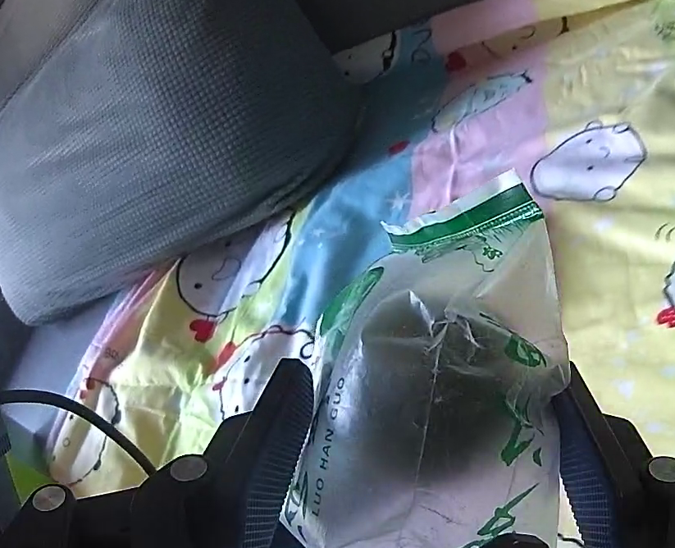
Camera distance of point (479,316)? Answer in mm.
105 millimeters
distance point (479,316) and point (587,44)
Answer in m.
0.422 meters
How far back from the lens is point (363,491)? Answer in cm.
11.1 centimeters
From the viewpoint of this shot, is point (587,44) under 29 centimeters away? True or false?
false
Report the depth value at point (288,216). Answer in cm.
52.4 centimeters
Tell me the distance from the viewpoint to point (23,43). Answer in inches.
27.3 inches
